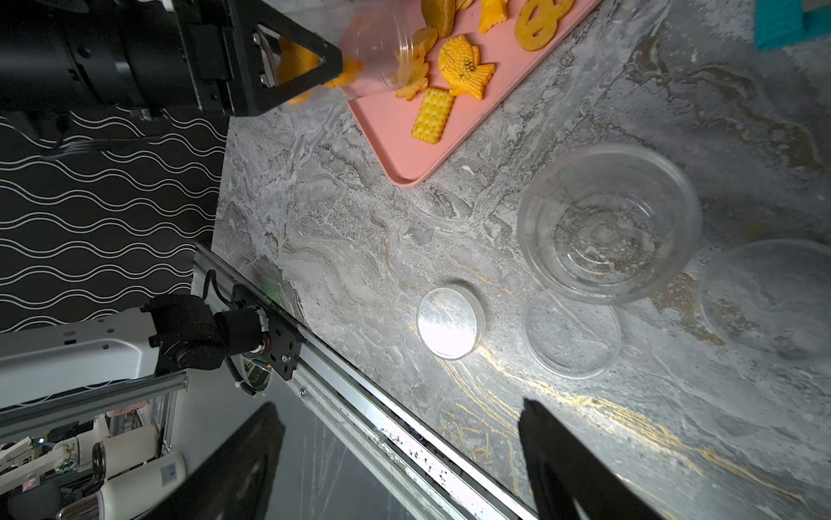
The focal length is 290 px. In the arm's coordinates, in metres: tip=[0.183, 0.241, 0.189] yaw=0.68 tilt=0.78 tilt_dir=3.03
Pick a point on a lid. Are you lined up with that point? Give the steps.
Lid: pixel (572, 331)
Spot straight below the gripper: (527, 332)
Gap right in the picture ~ 0.033 m
Gap up in the picture ~ 0.004 m
Picture right, in the arm's axes = (cos(yaw), sin(yaw)) = (cos(0.68), sin(0.68)) = (0.778, 0.629)
Picture up, in the arm's axes = (-sin(yaw), cos(yaw)) = (-0.629, 0.778)
Move = gap right * picture right + gap up * picture up = 0.033 * (0.778, 0.629) + 0.004 * (-0.629, 0.778) = (0.023, 0.024) m
New position = tip + move = (0.183, 0.241) + (0.023, 0.024) = (0.206, 0.265) m
Distance to move = sqrt(0.023**2 + 0.024**2) = 0.033 m
Lined up (within 0.02 m)? 0.033 >= 0.02, so no
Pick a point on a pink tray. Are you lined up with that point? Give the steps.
Pink tray: pixel (385, 114)
Spot straight below the gripper: (527, 332)
Gap right in the picture ~ -0.148 m
Gap up in the picture ~ 0.213 m
Picture right, in the arm's axes = (cos(yaw), sin(yaw)) = (cos(0.68), sin(0.68)) = (0.778, 0.629)
Picture up, in the arm's axes = (-sin(yaw), cos(yaw)) = (-0.629, 0.778)
Move = gap right * picture right + gap up * picture up = -0.148 * (0.778, 0.629) + 0.213 * (-0.629, 0.778) = (-0.249, 0.073) m
New position = tip + move = (0.183, 0.241) + (-0.249, 0.073) = (-0.066, 0.314) m
Distance to move = sqrt((-0.249)**2 + 0.073**2) = 0.259 m
Lined up (within 0.02 m)? 0.259 >= 0.02, so no
